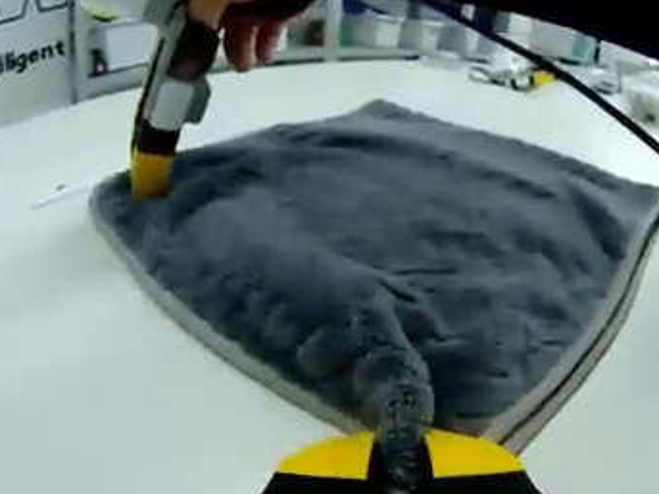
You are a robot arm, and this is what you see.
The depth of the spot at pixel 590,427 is 118 mm.
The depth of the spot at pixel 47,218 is 274 mm.
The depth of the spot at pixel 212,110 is 571 mm.
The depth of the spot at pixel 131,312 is 182 mm.
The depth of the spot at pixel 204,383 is 147 mm.
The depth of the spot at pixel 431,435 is 98 mm.
